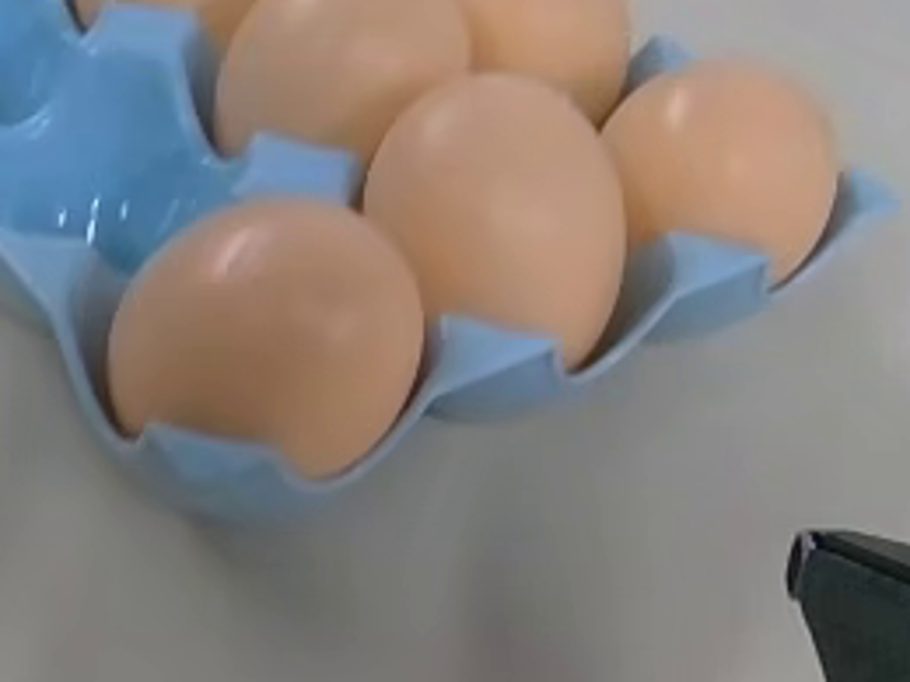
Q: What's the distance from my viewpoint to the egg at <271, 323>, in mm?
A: 169
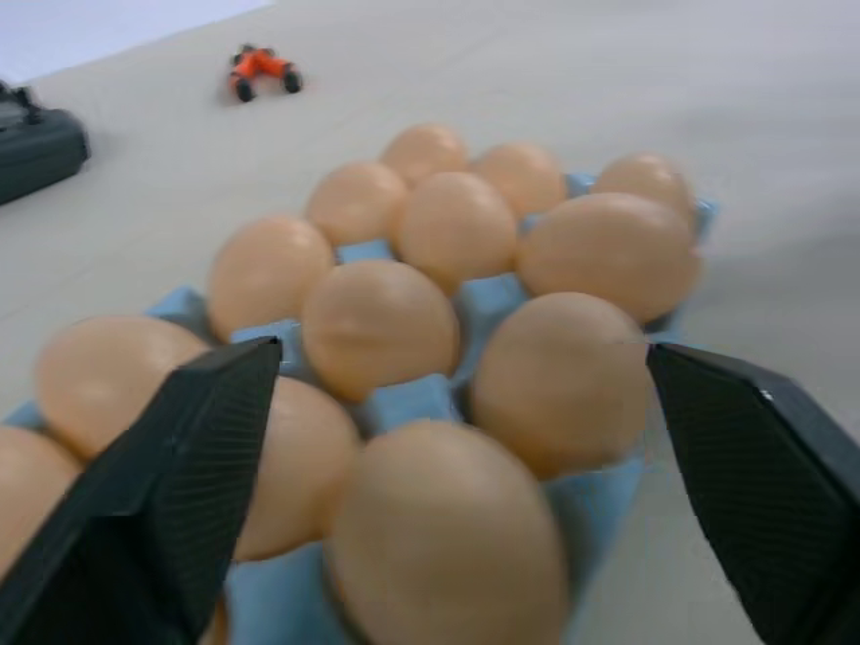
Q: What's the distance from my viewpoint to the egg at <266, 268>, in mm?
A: 149
